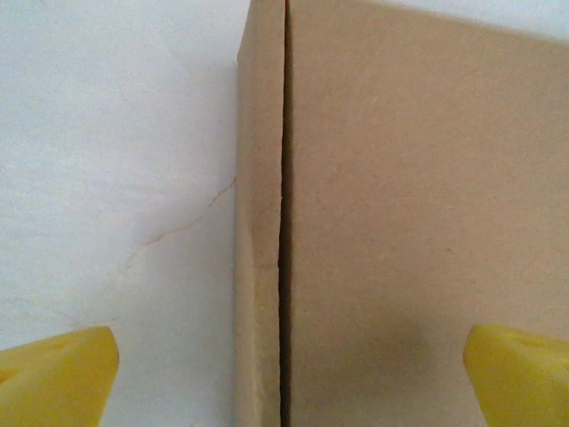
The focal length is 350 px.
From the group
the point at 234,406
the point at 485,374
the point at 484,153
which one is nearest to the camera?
the point at 485,374

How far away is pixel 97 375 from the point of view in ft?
0.283

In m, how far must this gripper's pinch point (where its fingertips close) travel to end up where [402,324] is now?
0.035

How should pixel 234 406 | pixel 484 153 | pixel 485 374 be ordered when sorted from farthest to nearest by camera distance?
pixel 234 406 > pixel 484 153 > pixel 485 374

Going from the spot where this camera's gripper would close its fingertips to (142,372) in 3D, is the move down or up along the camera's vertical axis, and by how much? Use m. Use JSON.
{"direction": "down", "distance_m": 0.024}

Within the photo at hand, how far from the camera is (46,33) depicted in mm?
124

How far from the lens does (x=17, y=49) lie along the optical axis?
122mm

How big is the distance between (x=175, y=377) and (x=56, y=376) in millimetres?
67

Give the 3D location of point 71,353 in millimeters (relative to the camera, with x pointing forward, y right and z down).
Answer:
(77, -47, 31)

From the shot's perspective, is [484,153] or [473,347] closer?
[473,347]

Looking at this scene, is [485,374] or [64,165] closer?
[485,374]

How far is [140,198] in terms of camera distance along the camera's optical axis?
0.131 m

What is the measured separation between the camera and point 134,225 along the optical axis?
130 mm

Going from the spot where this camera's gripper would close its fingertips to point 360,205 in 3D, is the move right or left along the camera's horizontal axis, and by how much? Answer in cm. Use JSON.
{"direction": "right", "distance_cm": 2.0}

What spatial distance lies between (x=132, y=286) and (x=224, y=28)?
0.356 ft

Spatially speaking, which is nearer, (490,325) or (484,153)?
(490,325)

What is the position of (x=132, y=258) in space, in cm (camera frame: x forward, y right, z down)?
(12.9, -5.7, 1.7)

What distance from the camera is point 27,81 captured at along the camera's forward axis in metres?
0.122

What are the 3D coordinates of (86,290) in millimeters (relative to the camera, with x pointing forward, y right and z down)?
(125, -71, 28)

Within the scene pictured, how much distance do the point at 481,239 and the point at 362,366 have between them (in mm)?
56

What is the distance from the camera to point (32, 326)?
120 millimetres

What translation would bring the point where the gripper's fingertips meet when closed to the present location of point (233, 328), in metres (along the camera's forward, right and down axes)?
(0.045, -0.022, 0.011)

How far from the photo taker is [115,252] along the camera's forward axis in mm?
128

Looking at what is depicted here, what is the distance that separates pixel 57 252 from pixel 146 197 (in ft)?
0.117

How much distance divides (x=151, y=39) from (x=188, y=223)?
0.239 ft

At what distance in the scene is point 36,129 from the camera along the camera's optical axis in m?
0.122

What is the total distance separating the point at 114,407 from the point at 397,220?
0.393 ft
